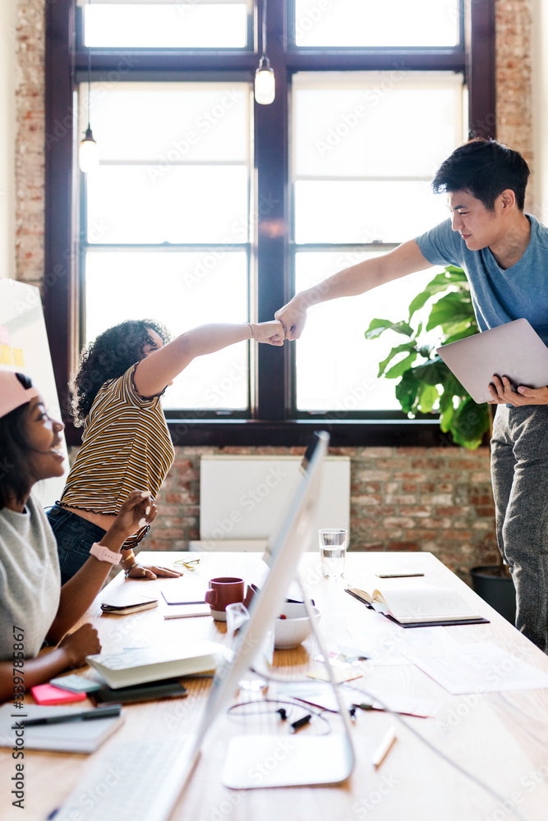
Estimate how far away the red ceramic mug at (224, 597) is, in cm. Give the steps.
Opposite edges: (223, 576), (223, 621)
Real size across the line of sight ≈ 8.5 cm
Size in pixels = 621 − 576 = 45 px
Focal length ≈ 620 px
Distance = focal length × real size / size in pixels = 620 × 8.5 / 45 = 117.1 cm
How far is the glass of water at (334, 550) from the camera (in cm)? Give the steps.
Opposite edges: (332, 528), (332, 578)
Real size across the line of sight ≈ 12.0 cm
Size in pixels = 578 − 528 = 50 px
Distance = focal length × real size / size in pixels = 620 × 12.0 / 50 = 148.8 cm
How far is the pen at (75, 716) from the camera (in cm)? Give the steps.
Opposite edges: (16, 722), (121, 710)
Real size across the line of sight ≈ 13.1 cm
Size in pixels = √((121 − 16)² + (722 − 710)²) = 106 px
Distance = focal length × real size / size in pixels = 620 × 13.1 / 106 = 76.6 cm
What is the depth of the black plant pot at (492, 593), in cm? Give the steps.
Opposite edges: (500, 565), (512, 624)
Real size across the line of sight ≈ 27.6 cm
Size in pixels = √((512 − 500)² + (624 − 565)²) = 60 px
Distance = focal length × real size / size in pixels = 620 × 27.6 / 60 = 285.2 cm
